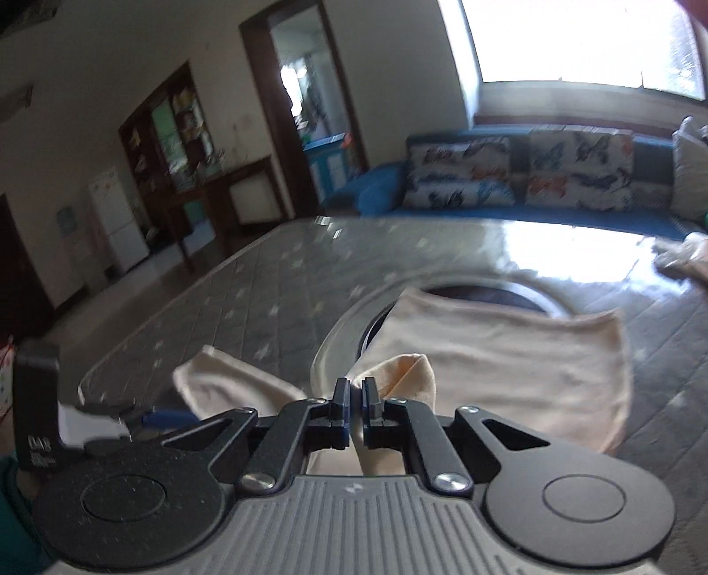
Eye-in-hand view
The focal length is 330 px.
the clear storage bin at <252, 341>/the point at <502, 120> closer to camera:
not found
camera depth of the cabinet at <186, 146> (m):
3.11
